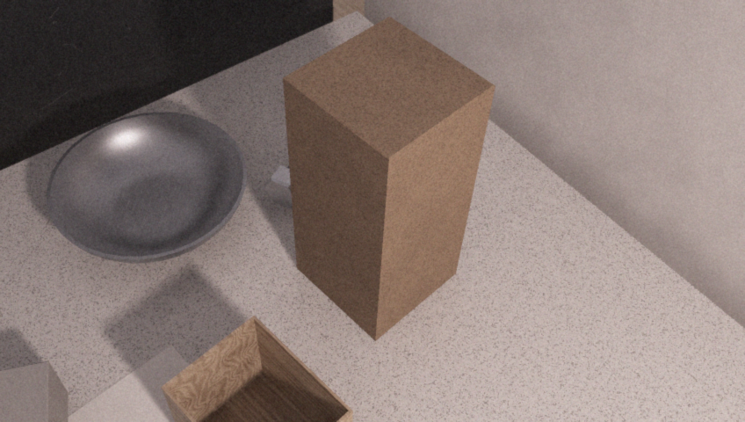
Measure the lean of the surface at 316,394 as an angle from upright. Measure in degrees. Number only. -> 0
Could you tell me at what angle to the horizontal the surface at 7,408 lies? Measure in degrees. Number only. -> 0
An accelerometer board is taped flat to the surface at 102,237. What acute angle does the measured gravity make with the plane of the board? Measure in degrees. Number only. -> 59
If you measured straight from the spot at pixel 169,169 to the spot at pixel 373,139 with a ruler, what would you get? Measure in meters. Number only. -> 0.299
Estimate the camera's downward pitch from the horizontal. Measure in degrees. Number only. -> 51
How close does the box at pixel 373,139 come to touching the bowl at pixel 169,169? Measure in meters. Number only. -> 0.055
